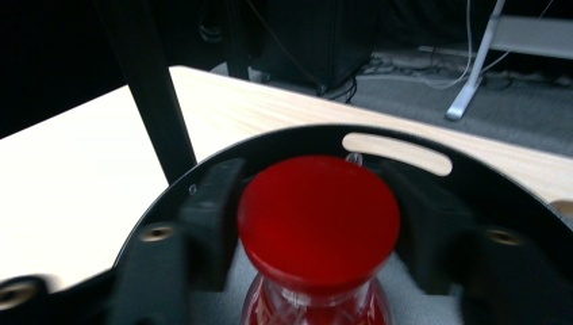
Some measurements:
Prompt: what depth is the red lid at (318,217) at
Response: 73 mm.

Prompt: For this image, determine the depth of pixel (219,217).
Response: The camera is 71 mm from pixel (219,217).

Prompt: Where along the depth axis is pixel (493,119), counting from the camera?
Response: Depth: 1429 mm.

Prompt: Given 900 mm, is pixel (334,104) nearer the camera than that? (yes/no)
Response: Yes.

Prompt: farther from camera: pixel (176,113) or pixel (366,209)?
Response: Pixel (176,113) is further.

